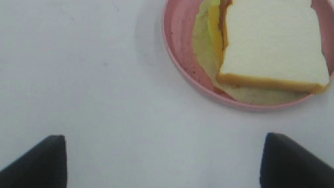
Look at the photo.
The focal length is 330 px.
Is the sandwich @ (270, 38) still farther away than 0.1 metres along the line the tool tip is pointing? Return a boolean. True
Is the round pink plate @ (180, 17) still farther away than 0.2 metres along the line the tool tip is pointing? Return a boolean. True
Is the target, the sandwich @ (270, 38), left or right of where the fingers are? I'm going with right.
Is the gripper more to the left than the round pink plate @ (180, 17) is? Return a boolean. True
